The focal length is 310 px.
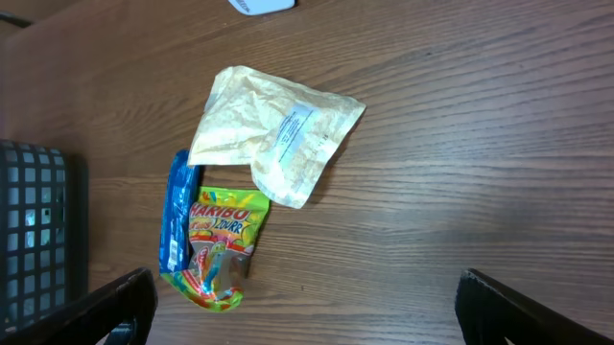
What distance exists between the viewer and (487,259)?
30.0 cm

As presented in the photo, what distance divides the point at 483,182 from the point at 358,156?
0.427 ft

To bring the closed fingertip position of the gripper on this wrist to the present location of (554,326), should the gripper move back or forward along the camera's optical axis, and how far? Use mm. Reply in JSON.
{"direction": "back", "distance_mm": 35}

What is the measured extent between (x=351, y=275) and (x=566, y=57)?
0.301m

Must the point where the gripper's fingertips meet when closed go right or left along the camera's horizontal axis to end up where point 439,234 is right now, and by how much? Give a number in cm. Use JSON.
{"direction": "right", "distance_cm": 14.0}

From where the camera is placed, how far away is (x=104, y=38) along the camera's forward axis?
603 mm

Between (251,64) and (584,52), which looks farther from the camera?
(251,64)

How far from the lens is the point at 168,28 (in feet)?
1.701

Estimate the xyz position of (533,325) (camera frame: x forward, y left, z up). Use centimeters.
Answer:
(6.3, -4.7, -3.2)

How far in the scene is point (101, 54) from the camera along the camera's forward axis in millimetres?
606

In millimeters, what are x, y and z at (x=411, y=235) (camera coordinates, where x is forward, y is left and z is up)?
(333, -115, -69)

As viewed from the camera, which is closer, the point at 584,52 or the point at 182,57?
the point at 584,52

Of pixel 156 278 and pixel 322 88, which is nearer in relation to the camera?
pixel 322 88

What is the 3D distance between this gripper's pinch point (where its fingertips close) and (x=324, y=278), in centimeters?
29.9

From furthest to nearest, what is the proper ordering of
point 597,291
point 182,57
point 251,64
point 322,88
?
point 182,57 > point 251,64 > point 322,88 > point 597,291

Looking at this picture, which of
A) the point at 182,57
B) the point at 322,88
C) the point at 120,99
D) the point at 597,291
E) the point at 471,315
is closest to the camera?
the point at 471,315

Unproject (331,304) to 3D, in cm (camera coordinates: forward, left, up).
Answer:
(37.2, -3.3, -16.0)

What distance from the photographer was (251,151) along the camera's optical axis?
0.379 meters

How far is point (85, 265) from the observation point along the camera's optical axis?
1.954ft

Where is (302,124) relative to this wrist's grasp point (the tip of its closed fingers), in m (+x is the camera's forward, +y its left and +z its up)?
(0.253, 0.001, 0.087)

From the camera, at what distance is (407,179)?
1.105 ft

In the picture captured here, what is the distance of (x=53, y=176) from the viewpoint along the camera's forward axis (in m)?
0.545

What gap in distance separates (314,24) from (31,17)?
0.777 metres

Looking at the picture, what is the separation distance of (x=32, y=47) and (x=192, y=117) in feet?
1.885

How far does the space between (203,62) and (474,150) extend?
39.5cm

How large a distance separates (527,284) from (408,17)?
0.295 meters

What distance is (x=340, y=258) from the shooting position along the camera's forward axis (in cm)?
36.9
